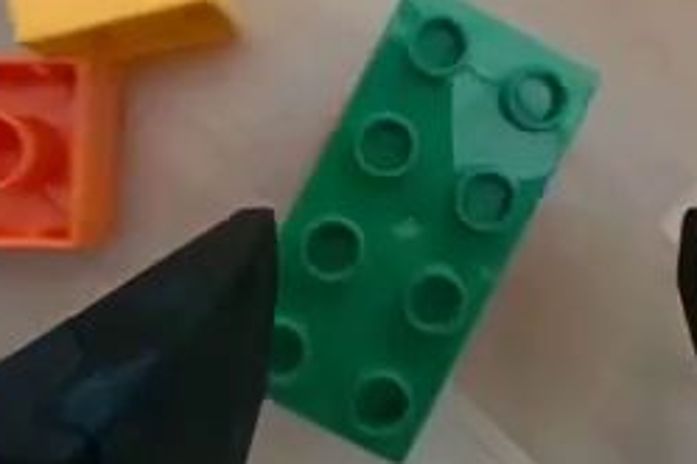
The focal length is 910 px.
width of the green brick:
1.2 inches
the green brick maximum length:
2.5 inches
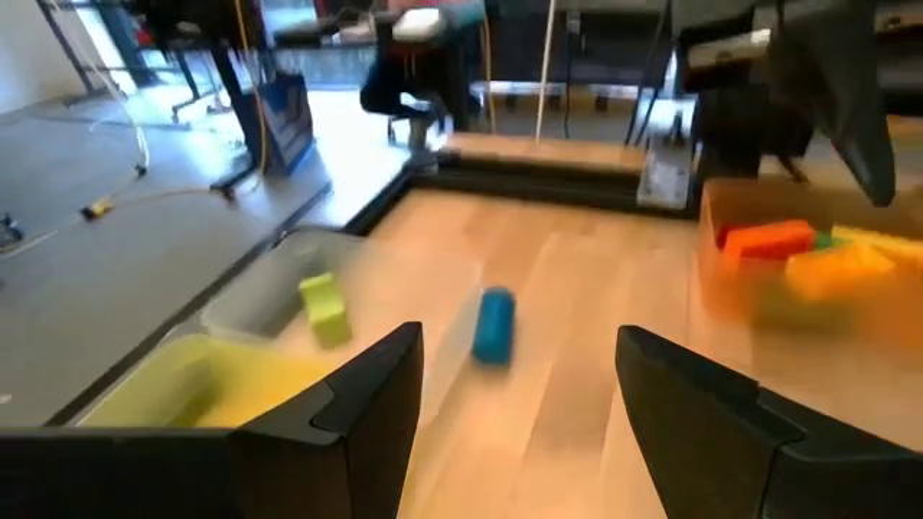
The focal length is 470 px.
width of the blue block:
1.2 inches
the blue block maximum length:
2.6 inches
